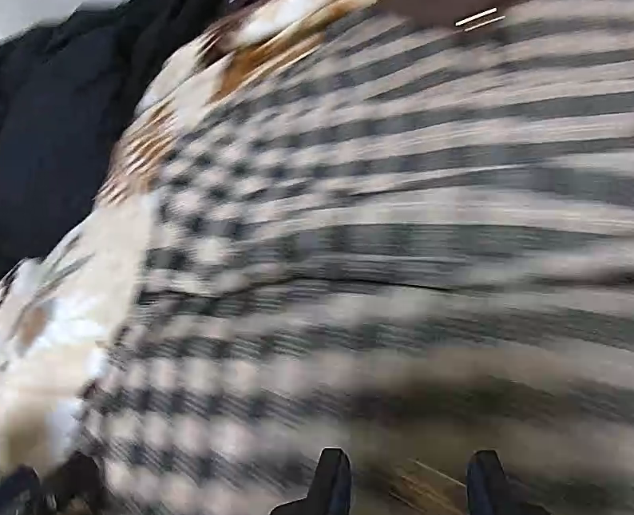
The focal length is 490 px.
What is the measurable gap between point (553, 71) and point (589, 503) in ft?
0.71

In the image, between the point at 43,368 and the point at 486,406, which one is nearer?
the point at 486,406

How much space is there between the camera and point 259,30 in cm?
46.7

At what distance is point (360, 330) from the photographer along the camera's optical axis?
186 millimetres

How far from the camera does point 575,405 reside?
12.5cm

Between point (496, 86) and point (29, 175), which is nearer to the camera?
point (496, 86)

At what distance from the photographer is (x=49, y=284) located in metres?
0.38

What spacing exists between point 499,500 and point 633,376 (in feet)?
0.22

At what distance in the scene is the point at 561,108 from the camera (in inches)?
8.22

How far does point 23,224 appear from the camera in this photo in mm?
497

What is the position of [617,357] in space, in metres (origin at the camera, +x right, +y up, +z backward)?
(0.088, -0.028, -0.125)

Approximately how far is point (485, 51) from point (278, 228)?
0.16 metres

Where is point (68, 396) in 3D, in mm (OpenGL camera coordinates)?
(-164, -81, -281)

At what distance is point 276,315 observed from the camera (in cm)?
21.5

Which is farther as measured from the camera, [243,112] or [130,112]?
[130,112]

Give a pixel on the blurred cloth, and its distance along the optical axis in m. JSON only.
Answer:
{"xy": [535, 234], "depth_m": 0.169}

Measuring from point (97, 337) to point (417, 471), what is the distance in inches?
9.46

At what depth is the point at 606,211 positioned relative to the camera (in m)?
0.16
